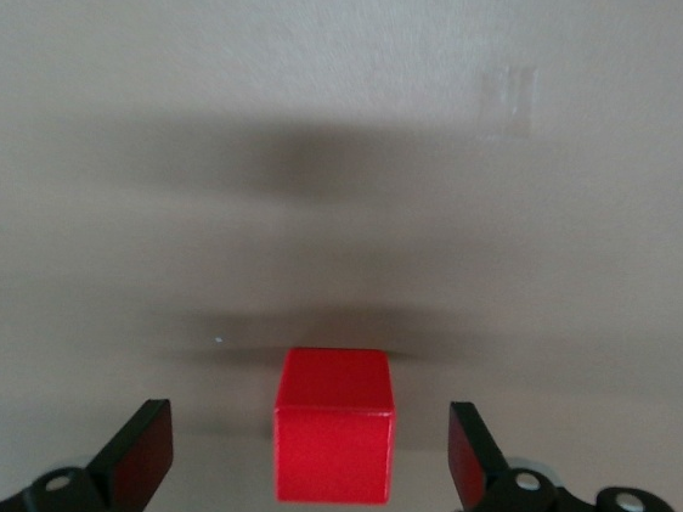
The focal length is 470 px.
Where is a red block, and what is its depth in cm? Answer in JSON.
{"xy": [336, 442], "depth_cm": 19.5}
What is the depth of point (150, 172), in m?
0.211
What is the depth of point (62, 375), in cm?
24.0
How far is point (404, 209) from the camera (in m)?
0.215
